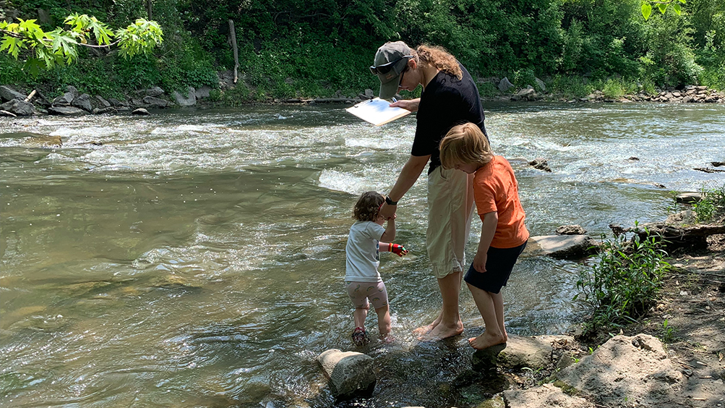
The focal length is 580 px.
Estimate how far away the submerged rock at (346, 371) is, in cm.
322.9
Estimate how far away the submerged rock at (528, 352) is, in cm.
355.9
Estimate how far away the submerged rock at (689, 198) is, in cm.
728.5
